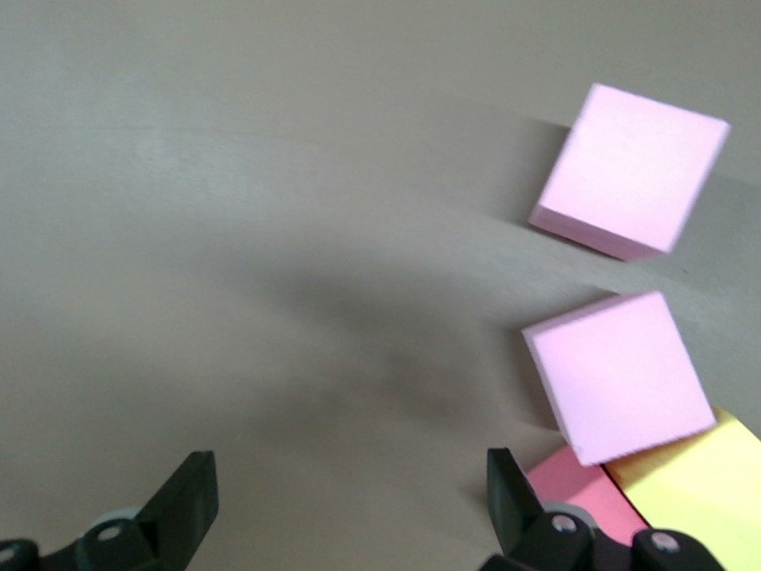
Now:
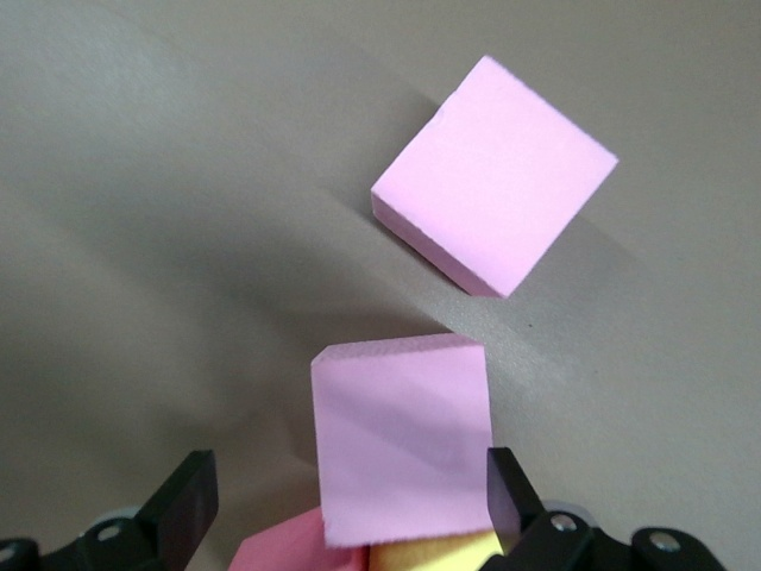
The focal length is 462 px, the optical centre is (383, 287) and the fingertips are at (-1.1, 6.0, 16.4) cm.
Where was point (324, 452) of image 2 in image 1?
[558, 402]
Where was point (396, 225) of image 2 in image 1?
[556, 224]
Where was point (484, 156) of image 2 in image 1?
[618, 154]
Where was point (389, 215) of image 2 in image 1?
[551, 218]
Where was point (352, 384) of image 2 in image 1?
[566, 345]
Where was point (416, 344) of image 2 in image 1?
[607, 304]
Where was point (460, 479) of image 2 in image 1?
[673, 396]
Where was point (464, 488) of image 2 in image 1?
[677, 401]
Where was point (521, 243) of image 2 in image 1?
[667, 208]
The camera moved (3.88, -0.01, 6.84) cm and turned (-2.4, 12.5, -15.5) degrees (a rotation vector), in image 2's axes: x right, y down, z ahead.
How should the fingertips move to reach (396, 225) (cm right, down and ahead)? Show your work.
In image 1: (556, 224)
Lens distortion: small
With the camera's turn undone = (556, 224) rotated by (2.4, -12.5, 15.5) degrees = (462, 242)
Disparity in x = 462 - 396 = 66 px
Pixels from centre = 462 - 383 = 79 px
Depth = (focal length * move right - pixels from centre * move ahead) / disparity = (462 * 3.88 - 79 * 6.84) / 66 = (1792.56 - 540.36) / 66 = 1252.2 / 66 = 19.0 cm
Right of the camera = (x - centre x) * depth / focal length = (396 - 383) * 19.0 / 462 = 0.5 cm
Down from the camera = (y - centre y) * depth / focal length = (225 - 287) * 19.0 / 462 = -2.5 cm
Offset = (right, down, depth) - fingertips = (0.5, -2.5, 19.0) - (-1.1, 6.0, 16.4) = (1.6, -8.5, 2.6) cm
Would the fingertips close on that exact spot? no
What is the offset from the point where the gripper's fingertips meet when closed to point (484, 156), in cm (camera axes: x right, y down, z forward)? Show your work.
In image 1: (618, 154)
Lens distortion: too large to triangulate
Depth by eye ~ 15.7 cm
Right of the camera = (x - centre x) * depth / focal length = (484 - 383) * 15.7 / 462 = 3.4 cm
Down from the camera = (y - centre y) * depth / focal length = (156 - 287) * 15.7 / 462 = -4.5 cm
Offset = (right, down, depth) - fingertips = (3.4, -4.5, 15.7) - (-1.1, 6.0, 16.4) = (4.5, -10.5, -0.7) cm
Would the fingertips close on that exact spot? no
